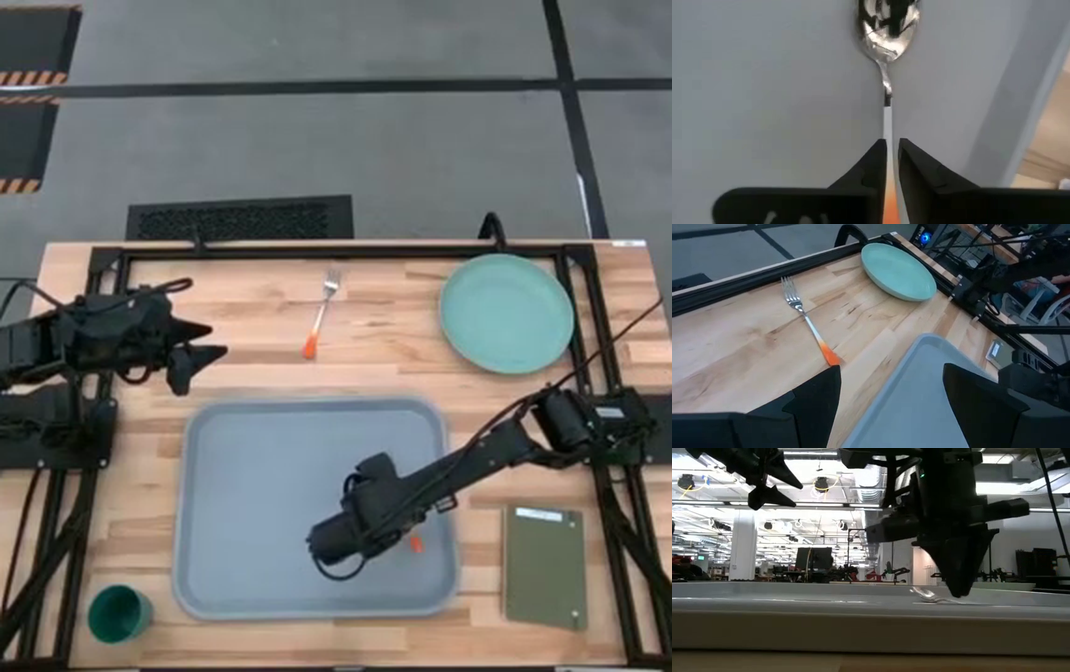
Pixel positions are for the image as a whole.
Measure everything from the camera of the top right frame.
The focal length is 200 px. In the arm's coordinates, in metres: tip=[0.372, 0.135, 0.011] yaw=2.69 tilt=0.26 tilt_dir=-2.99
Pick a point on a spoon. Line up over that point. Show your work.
Spoon: at (886, 37)
Going straight down, the gripper lands at: (884, 137)
Gap right in the image ≈ -0.001 m
Gap up in the image ≈ 0.059 m
Image right, in the arm's axes = (cos(yaw), sin(yaw)) = (cos(2.69), sin(2.69)) = (-0.900, 0.436)
Image up, in the arm's axes = (-sin(yaw), cos(yaw)) = (-0.436, -0.900)
Move = gap right · image right + gap up · image up = -0.001 · (-0.900, 0.436) + 0.059 · (-0.436, -0.900) = (-0.025, -0.054) m
Target = tip + move = (0.372, 0.135) + (-0.025, -0.054) = (0.347, 0.081) m
Length of the move = √((-0.025)² + (-0.054)²) = 0.060 m
Already lined up (within 0.02 m)? 0.060 ≥ 0.02, so no
